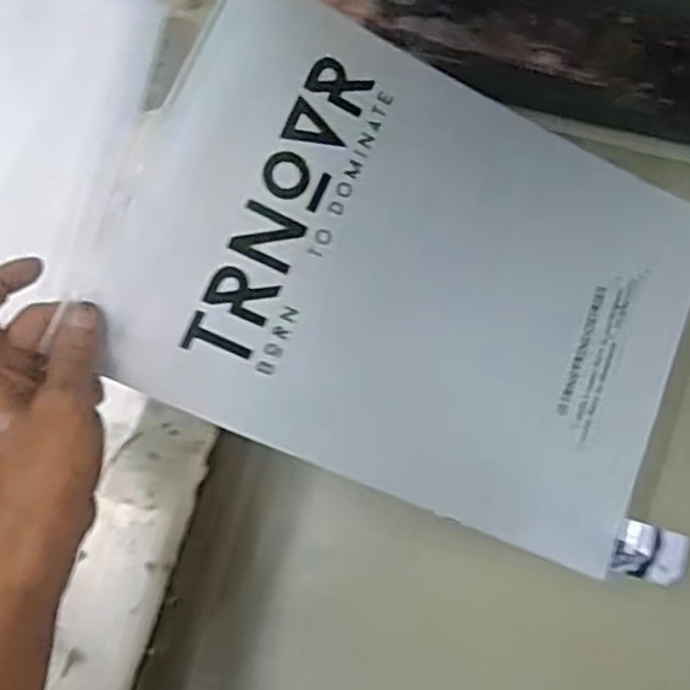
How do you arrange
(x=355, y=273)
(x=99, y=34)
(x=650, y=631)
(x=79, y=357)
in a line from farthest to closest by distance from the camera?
(x=99, y=34) > (x=650, y=631) > (x=355, y=273) > (x=79, y=357)

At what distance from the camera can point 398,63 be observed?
1.554ft

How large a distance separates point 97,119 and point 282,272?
212mm

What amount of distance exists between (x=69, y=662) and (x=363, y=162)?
35.3cm

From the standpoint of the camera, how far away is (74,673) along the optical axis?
1.702 ft

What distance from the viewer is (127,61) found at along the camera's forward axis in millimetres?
575

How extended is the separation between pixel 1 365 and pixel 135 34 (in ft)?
0.977

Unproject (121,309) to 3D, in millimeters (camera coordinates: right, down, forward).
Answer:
(-119, -20, 438)

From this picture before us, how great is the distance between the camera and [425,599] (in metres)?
0.565

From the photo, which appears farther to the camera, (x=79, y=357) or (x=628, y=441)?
(x=628, y=441)

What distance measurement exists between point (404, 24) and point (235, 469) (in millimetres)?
338

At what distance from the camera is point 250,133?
1.487 feet

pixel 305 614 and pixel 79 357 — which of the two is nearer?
pixel 79 357

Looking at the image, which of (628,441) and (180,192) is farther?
(628,441)

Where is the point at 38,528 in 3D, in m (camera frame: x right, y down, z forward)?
(-0.138, 0.082, 0.379)

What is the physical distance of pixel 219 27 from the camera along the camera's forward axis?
17.60 inches

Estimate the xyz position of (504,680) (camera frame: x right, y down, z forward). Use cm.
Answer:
(10.7, 22.2, 54.7)

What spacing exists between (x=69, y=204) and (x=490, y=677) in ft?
1.410

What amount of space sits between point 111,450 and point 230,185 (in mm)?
199

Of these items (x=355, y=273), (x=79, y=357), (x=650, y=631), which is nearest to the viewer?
(x=79, y=357)

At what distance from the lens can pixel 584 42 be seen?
1.810 feet

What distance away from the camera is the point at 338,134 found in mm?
468

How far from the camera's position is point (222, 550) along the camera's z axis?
0.543m
